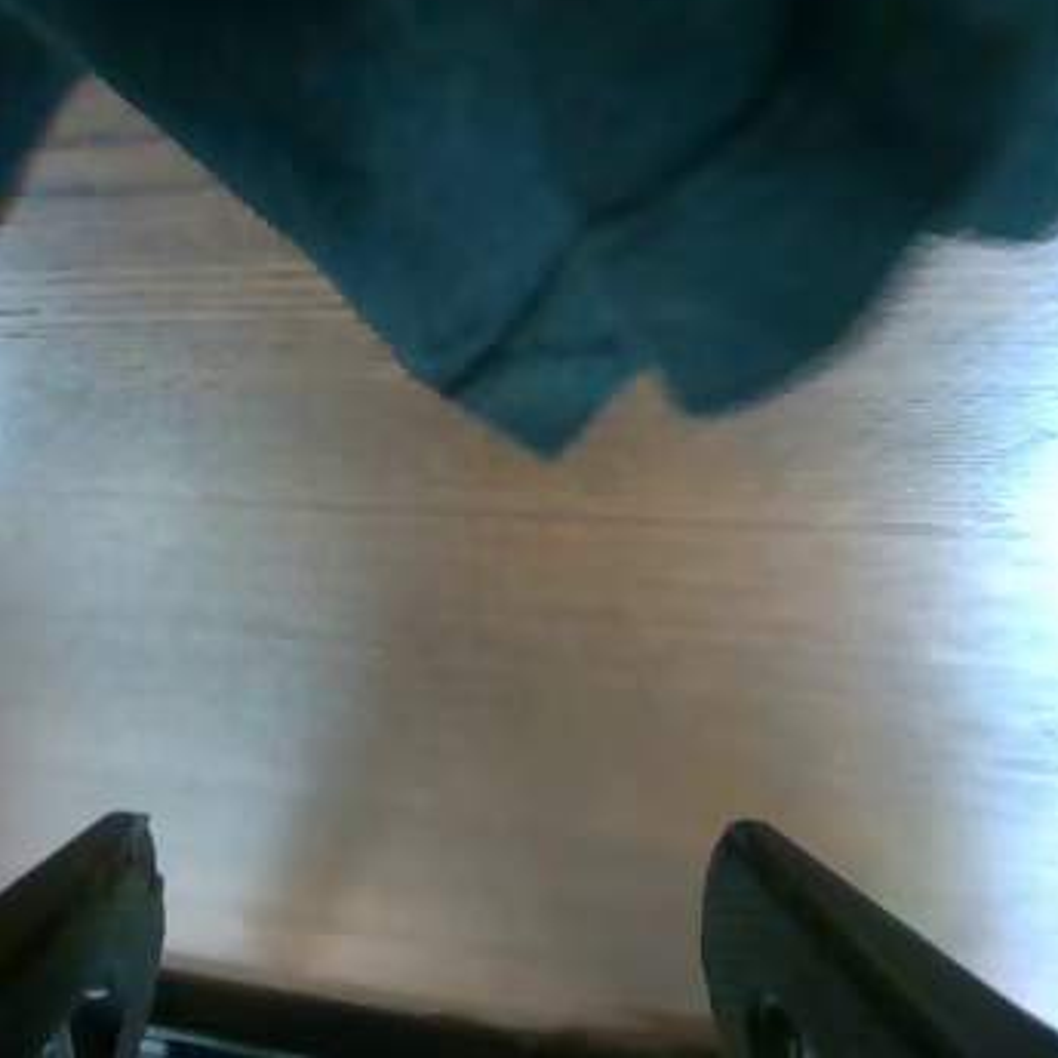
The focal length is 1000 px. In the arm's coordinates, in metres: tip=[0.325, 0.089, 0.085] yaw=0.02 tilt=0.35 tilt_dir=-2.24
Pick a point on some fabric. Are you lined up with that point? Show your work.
Fabric: at (607, 155)
Going straight down, the gripper lands at: (565, 343)
Gap right in the picture ≈ 0.004 m
Gap up in the picture ≈ 0.033 m
Picture right, in the arm's axes = (cos(yaw), sin(yaw)) = (cos(0.02), sin(0.02)) = (1.000, 0.020)
Picture up, in the arm's axes = (-sin(yaw), cos(yaw)) = (-0.020, 1.000)
Move = gap right × picture right + gap up × picture up = 0.004 × (1.000, 0.020) + 0.033 × (-0.020, 1.000) = (0.003, 0.033) m
Goal = tip + move = (0.325, 0.089) + (0.003, 0.033) = (0.328, 0.122) m
Length of the move = √(0.003² + 0.033²) = 0.033 m
Lined up (within 0.02 m)? 0.033 ≥ 0.02, so no
